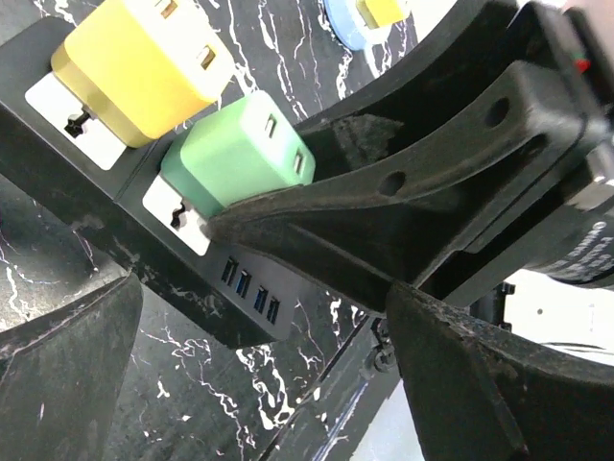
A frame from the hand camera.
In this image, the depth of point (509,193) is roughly 107 millimeters.
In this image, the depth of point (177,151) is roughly 149 millimeters.
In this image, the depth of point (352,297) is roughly 166 millimeters.
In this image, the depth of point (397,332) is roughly 140 millimeters.
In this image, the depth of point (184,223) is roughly 160 millimeters.
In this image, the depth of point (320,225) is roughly 149 millimeters.
